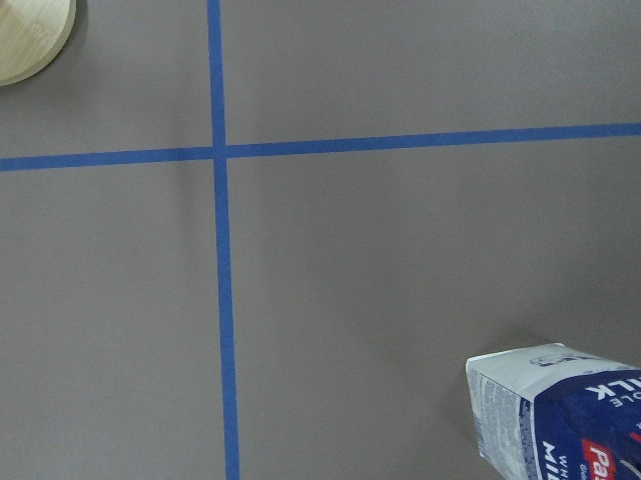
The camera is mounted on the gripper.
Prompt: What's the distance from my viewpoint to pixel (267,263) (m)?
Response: 0.346 m.

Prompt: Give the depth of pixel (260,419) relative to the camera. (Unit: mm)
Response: 336 mm.

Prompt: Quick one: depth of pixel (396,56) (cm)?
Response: 35.9 cm.

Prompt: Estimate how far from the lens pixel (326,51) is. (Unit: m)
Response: 0.359 m.

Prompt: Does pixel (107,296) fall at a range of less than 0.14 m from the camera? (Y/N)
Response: N.

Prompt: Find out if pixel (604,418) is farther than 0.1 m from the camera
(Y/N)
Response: Y.

